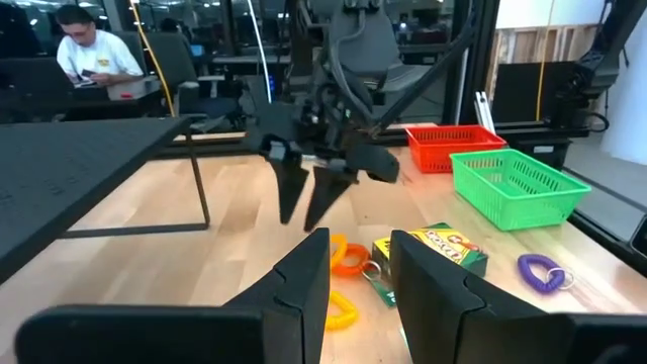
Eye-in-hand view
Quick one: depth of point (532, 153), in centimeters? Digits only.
75.3
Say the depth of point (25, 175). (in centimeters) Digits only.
24.3
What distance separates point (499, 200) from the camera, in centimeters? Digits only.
41.7
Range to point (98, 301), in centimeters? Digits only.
33.8
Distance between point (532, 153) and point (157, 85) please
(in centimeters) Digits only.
213.7
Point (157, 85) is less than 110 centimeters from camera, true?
No.
